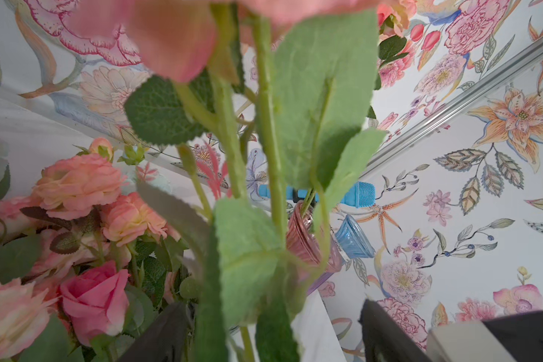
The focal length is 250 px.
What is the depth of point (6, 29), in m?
0.30
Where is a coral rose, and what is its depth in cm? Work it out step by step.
Pixel: (80, 183)
Edge pixels: (66, 159), (91, 209)
Apparent span = √((91 − 66)² + (209 − 159)²) = 56 px
Actual span ≈ 4.6 cm
Distance from the camera = focal length × actual span ÷ apparent span = 250 × 4.6 ÷ 56 = 20.5 cm
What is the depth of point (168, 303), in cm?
30.3
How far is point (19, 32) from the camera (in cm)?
31.0
